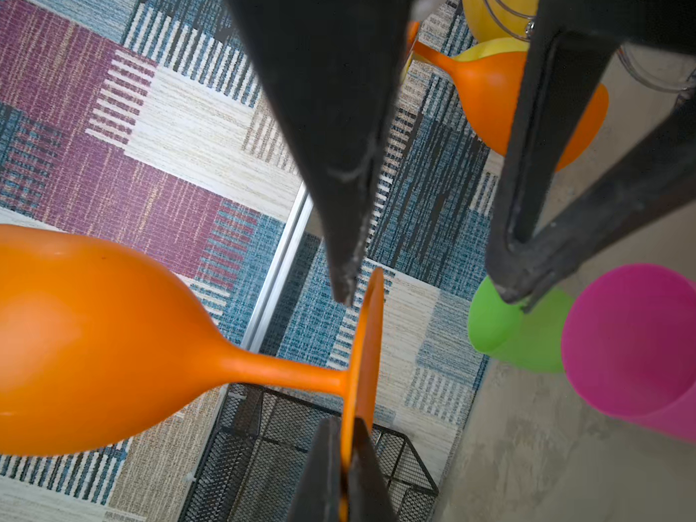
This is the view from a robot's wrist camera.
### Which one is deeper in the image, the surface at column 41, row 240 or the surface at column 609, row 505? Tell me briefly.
Looks like the surface at column 609, row 505.

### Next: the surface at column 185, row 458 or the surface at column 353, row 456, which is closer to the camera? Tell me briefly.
The closer one is the surface at column 353, row 456.

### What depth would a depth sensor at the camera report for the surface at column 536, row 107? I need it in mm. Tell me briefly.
Roughly 79 mm from the viewpoint.

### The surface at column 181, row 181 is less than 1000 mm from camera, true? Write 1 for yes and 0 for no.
1

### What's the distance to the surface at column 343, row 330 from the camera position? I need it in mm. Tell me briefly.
About 577 mm from the camera.

